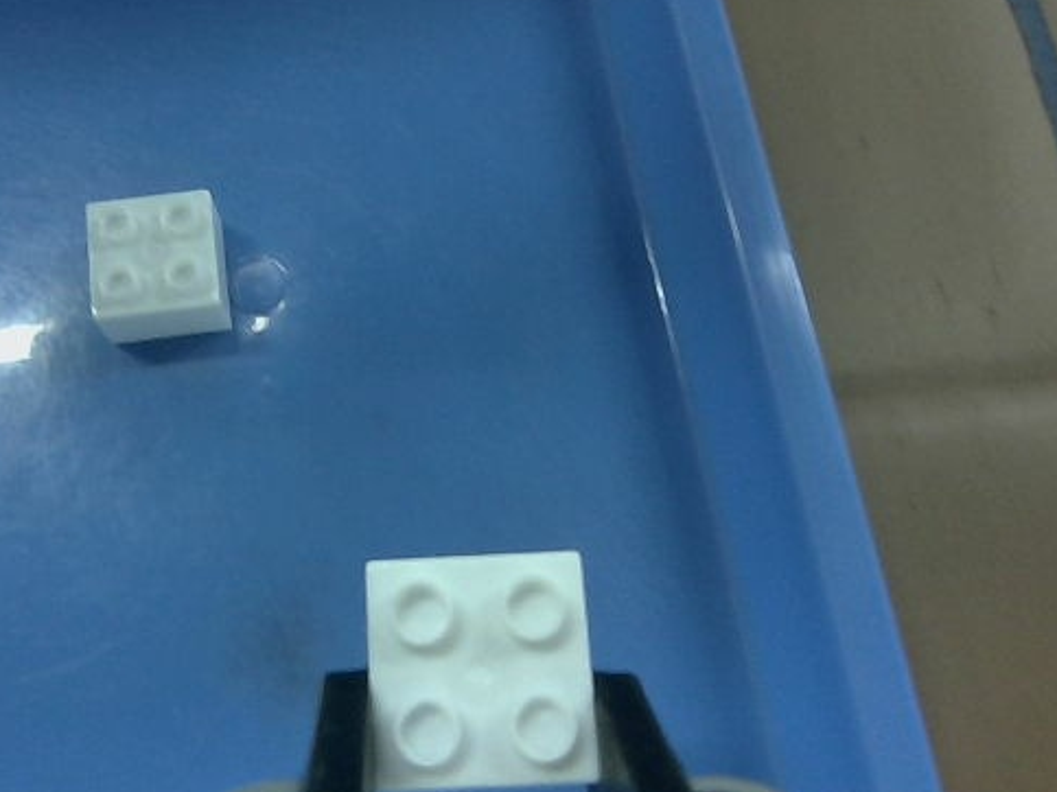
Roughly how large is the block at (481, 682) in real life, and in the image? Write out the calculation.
True size ≈ 3.1 cm
Edges: (475, 556), (487, 785)
Apparent size = √((487 - 475)² + (785 - 556)²) = 229 px
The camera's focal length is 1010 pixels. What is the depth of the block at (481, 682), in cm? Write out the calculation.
Distance from the camera = focal length × true size / apparent size = 1010 × 3.1 / 229 = 13.7 cm
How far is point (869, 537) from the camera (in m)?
0.222
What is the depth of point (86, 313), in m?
0.270
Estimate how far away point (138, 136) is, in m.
0.286
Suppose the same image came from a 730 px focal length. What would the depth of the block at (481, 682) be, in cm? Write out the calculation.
Distance from the camera = focal length × true size / apparent size = 730 × 3.1 / 229 = 9.9 cm
